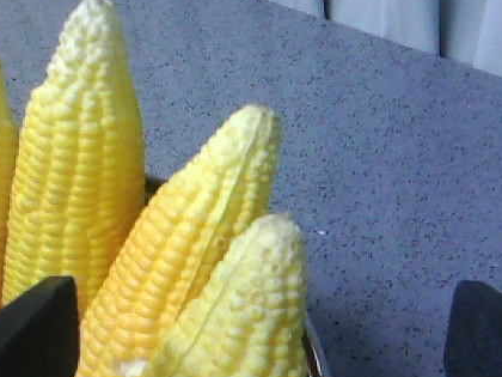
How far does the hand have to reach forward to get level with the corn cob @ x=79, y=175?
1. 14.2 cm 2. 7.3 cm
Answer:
2
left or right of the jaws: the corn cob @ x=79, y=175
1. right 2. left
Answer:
2
